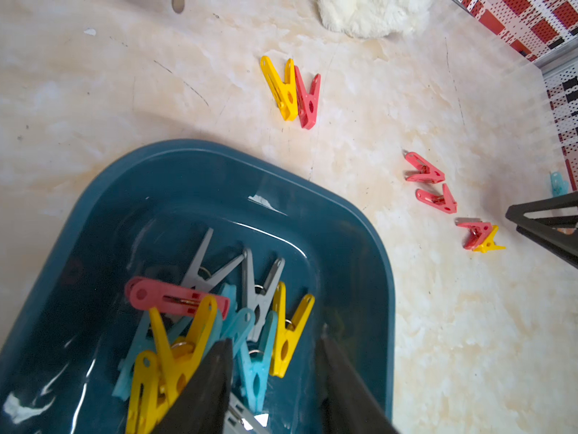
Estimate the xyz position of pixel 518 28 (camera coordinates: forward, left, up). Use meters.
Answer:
(0.543, -0.482, 0.372)

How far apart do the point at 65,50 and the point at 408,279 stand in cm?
32.4

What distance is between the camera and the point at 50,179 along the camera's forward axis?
0.131 metres

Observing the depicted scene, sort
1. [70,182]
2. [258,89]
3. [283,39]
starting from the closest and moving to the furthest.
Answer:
[70,182]
[258,89]
[283,39]

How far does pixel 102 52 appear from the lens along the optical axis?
6.15 inches

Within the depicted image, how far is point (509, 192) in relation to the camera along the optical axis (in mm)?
387

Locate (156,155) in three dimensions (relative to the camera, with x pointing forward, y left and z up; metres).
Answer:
(0.100, 0.057, 0.025)

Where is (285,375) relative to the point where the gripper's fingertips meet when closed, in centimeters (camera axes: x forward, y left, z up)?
(7.5, -0.3, -5.4)

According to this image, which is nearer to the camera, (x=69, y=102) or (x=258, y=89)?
(x=69, y=102)

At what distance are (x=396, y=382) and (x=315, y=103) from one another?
0.788ft

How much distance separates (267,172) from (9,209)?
0.461 ft

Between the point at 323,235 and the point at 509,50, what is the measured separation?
63.2cm

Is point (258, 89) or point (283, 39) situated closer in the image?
point (258, 89)

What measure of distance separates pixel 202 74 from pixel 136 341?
18.1 cm

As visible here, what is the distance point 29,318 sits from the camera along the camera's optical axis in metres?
0.072

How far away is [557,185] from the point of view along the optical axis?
1.534ft

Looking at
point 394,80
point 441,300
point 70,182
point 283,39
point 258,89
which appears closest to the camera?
point 70,182

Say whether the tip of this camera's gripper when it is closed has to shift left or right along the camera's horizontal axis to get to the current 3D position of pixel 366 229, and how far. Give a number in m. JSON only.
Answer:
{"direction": "right", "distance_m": 0.052}

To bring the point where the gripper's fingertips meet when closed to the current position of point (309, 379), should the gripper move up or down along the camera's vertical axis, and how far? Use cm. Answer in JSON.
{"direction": "down", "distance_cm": 5.7}

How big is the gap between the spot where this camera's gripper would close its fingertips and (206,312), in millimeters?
45

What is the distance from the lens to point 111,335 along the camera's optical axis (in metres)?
0.128

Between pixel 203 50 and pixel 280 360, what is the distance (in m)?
0.226

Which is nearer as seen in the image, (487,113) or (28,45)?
(28,45)

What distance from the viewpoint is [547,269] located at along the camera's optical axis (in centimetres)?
39.3

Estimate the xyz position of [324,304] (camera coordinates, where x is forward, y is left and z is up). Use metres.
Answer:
(0.187, -0.026, -0.062)

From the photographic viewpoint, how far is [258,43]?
22.0 cm

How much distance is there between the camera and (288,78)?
218mm
